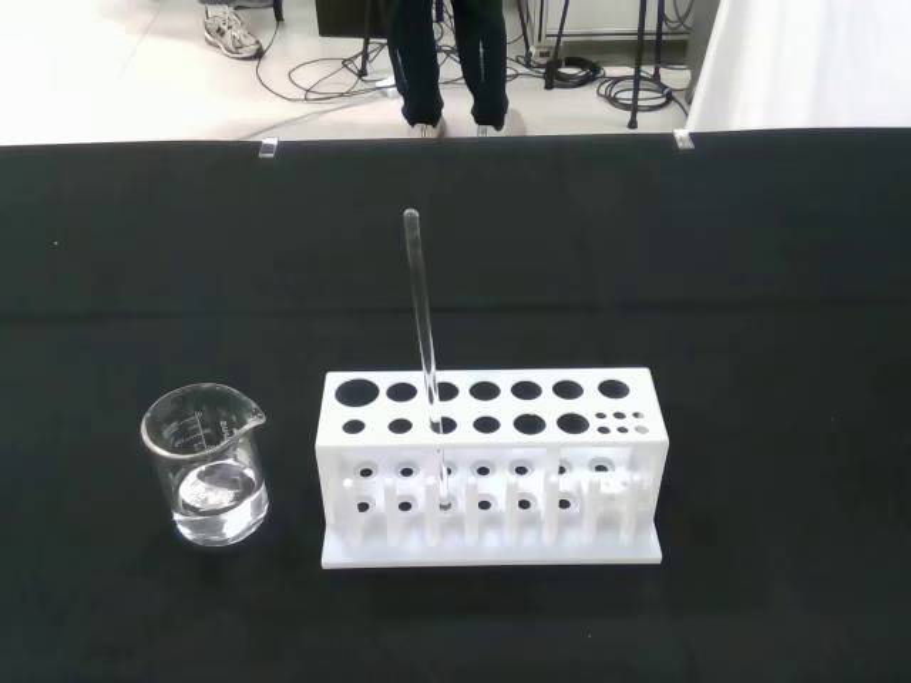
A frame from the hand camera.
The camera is 19.6 inches above the table.
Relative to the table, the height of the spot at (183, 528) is 0.7 inches.
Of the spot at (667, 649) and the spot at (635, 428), the spot at (667, 649) is lower.
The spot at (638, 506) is 1.2 inches above the table.
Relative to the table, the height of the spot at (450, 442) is 3.4 inches.
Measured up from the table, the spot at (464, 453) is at 2.8 inches.
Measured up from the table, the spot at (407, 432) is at 3.4 inches.
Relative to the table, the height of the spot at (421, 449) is 3.2 inches.
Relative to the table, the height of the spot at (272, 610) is 0.0 inches.
